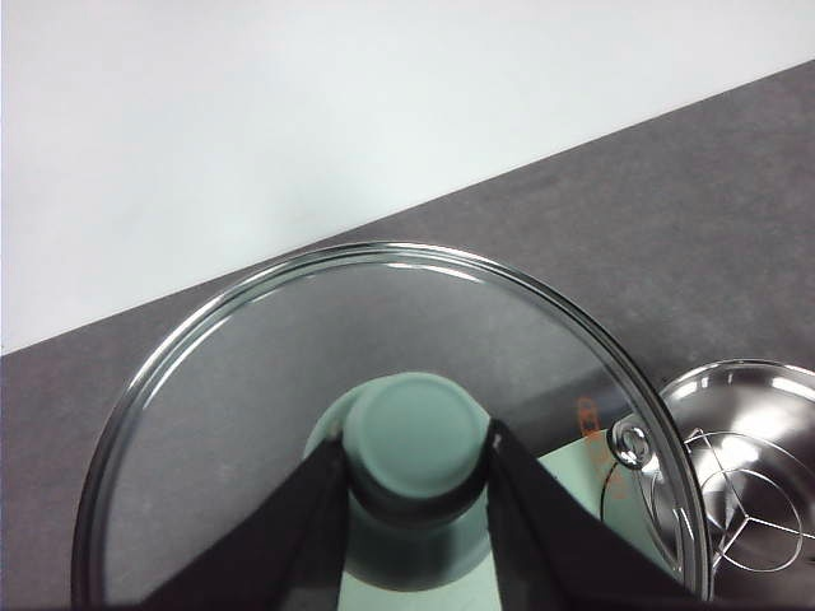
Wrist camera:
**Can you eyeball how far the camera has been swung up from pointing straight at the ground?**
34 degrees

